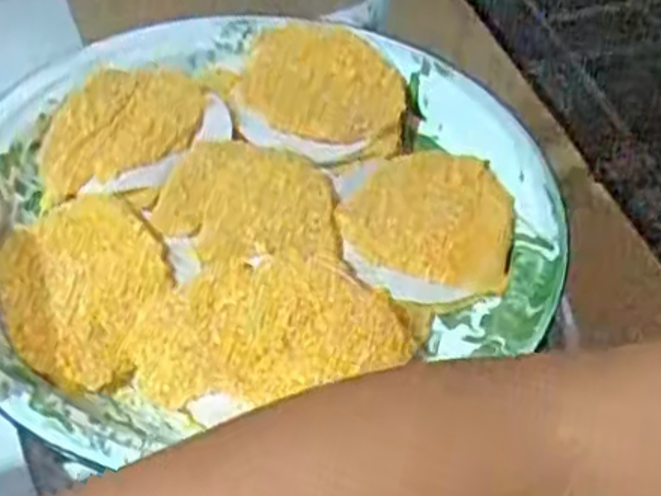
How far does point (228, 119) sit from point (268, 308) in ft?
0.538

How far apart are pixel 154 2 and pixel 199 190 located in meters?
1.006

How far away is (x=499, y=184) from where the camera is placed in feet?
1.932

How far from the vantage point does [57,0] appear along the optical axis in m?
1.436

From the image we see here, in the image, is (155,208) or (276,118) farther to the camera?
(276,118)

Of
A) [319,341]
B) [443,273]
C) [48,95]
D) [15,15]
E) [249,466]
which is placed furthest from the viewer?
[15,15]

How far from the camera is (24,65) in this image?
155.6 cm

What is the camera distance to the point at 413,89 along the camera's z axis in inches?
26.15

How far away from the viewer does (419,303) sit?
55.7 centimetres

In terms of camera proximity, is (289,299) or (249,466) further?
(289,299)

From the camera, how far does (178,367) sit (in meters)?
0.501

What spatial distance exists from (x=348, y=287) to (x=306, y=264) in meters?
0.028

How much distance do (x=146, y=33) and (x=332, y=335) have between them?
0.287 meters

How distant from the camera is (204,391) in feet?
1.633

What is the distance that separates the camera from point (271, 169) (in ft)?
1.950

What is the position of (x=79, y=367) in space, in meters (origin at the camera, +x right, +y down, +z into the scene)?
(-0.141, 0.067, 0.509)

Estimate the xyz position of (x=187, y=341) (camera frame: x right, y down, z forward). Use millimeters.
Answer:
(-79, 52, 504)

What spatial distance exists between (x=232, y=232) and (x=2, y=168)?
16.4 centimetres

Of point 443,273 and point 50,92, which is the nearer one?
point 443,273

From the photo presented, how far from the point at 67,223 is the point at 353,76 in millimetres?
218

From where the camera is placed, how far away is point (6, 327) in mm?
517

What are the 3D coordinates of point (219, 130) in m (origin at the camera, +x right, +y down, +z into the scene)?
(-0.076, -0.080, 0.622)

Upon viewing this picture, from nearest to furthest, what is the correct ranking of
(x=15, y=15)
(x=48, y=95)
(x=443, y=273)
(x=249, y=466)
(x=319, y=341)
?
(x=249, y=466) → (x=319, y=341) → (x=443, y=273) → (x=48, y=95) → (x=15, y=15)
